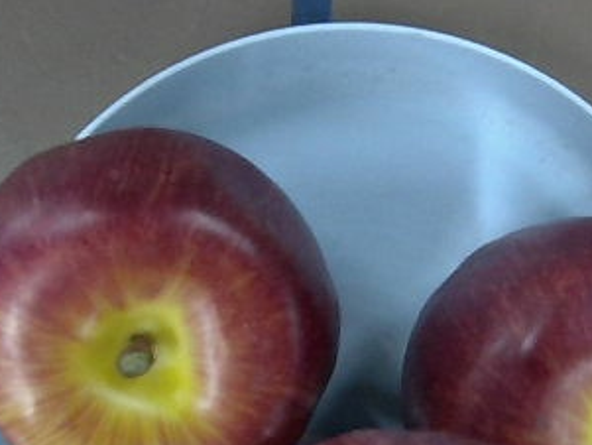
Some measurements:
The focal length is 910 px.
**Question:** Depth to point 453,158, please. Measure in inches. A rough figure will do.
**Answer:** ~9 in

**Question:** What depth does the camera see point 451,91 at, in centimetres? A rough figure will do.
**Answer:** ~22 cm

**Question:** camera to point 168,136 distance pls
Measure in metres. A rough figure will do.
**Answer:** ~0.19 m

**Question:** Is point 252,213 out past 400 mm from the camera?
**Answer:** no

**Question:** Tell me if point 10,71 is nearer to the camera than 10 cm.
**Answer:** no

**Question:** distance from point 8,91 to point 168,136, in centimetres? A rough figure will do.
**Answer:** ~7 cm

